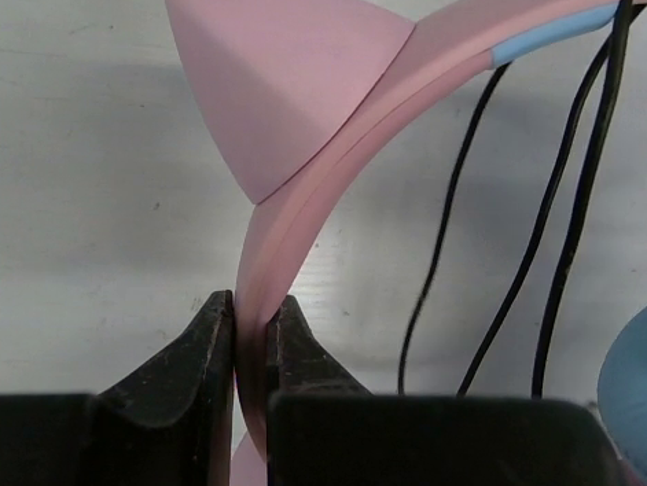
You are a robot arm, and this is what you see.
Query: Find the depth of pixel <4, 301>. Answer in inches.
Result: 8.2 in, roughly.
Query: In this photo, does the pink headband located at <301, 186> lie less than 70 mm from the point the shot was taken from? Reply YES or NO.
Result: NO
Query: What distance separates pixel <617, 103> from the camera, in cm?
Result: 25.5 cm or so.
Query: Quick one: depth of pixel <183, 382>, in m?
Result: It's about 0.082 m away.
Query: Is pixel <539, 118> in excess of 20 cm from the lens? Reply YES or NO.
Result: YES
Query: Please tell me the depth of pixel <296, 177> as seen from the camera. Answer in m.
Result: Pixel <296, 177> sits about 0.109 m away.
